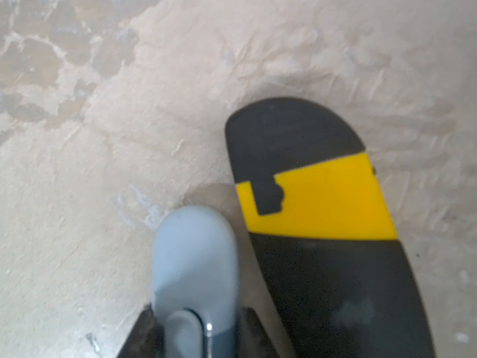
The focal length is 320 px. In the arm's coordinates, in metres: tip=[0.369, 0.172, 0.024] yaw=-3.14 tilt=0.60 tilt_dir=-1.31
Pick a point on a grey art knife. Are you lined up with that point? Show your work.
Grey art knife: at (194, 259)
Going straight down, the gripper lands at: (199, 334)
Gap right in the picture ~ 0.000 m
Gap up in the picture ~ 0.022 m
Picture right, in the arm's axes = (cos(yaw), sin(yaw)) = (cos(-3.14), sin(-3.14)) = (-1.000, -0.002)
Picture up, in the arm's axes = (-sin(yaw), cos(yaw)) = (0.002, -1.000)
Move = gap right * picture right + gap up * picture up = 0.000 * (-1.000, -0.002) + 0.022 * (0.002, -1.000) = (0.000, -0.022) m
Goal = tip + move = (0.369, 0.172) + (0.000, -0.022) = (0.369, 0.150) m
Length of the move = sqrt(0.000**2 + (-0.022)**2) = 0.022 m
Lined up (within 0.02 m)? 0.022 >= 0.02, so no
